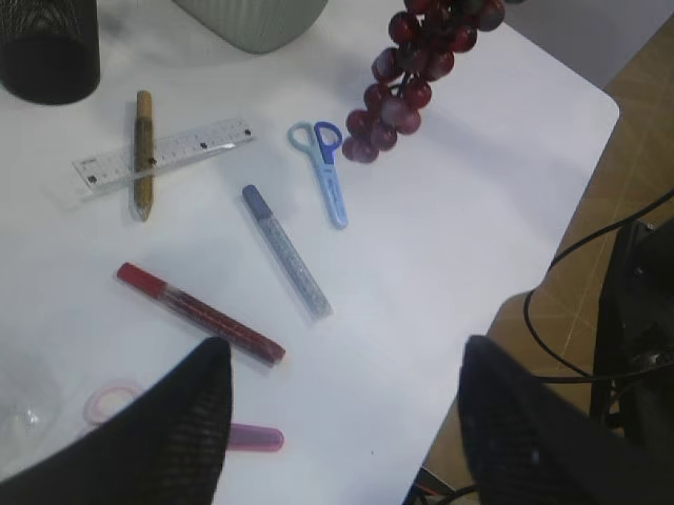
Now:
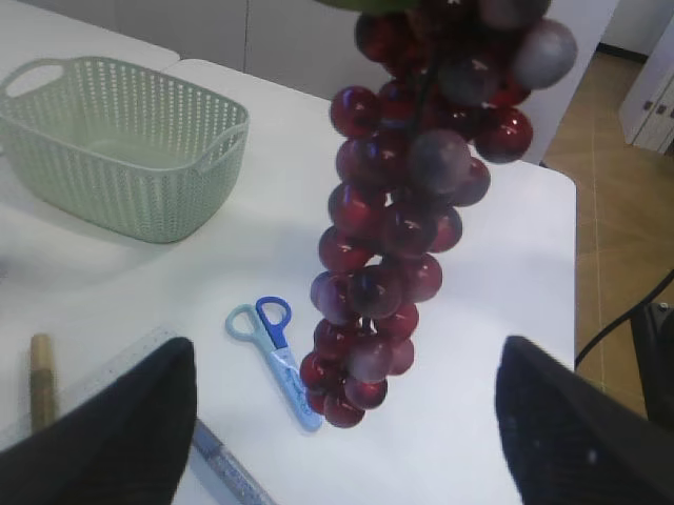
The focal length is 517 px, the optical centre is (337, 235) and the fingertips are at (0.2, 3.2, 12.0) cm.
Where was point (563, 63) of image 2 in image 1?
out of view
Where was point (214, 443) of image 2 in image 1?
[266, 209]
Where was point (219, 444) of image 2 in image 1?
[269, 212]
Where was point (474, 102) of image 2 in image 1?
out of view
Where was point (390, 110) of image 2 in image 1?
out of view
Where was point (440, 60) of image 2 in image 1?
out of view
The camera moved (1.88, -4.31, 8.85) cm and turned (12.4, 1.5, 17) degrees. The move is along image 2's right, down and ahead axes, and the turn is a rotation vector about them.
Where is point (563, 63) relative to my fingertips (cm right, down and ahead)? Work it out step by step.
Match in image 1: out of view, so can't triangulate
Estimated depth ≈ 13.8 cm
Right of the camera = (x - centre x) · depth / focal length = (563 - 337) · 13.8 / 517 = 6.0 cm
Down from the camera = (y - centre y) · depth / focal length = (63 - 235) · 13.8 / 517 = -4.6 cm
Offset = (right, down, depth) - fingertips = (6.0, -4.6, 13.8) - (0.2, 3.2, 12.0) = (5.8, -7.8, 1.8) cm
Would closing now pinch that exact spot? no
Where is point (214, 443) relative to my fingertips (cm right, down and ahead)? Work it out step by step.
Match in image 1: (266, 209)
Lens distortion: small
Without the rotation = (266, 209) rotated by (-12.4, -1.5, -17) degrees = (263, 345)
Parallax in y = 345 - 443 = -98 px
Pixels from centre = 345 - 235 = 110 px
Depth = (focal length · move down - pixels from centre · move ahead) / parallax = (517 · (-4.31) - 110 · 8.85) / (-98) = (-2228.27 - 973.5) / (-98) = -3201.77 / (-98) = 32.7 cm
Right of the camera = (x - centre x) · depth / focal length = (214 - 337) · 32.7 / 517 = -7.8 cm
Down from the camera = (y - centre y) · depth / focal length = (443 - 235) · 32.7 / 517 = 13.2 cm
Offset = (right, down, depth) - fingertips = (-7.8, 13.2, 32.7) - (0.2, 3.2, 12.0) = (-8.0, 10.0, 20.7) cm
Would closing now pinch that exact spot? no
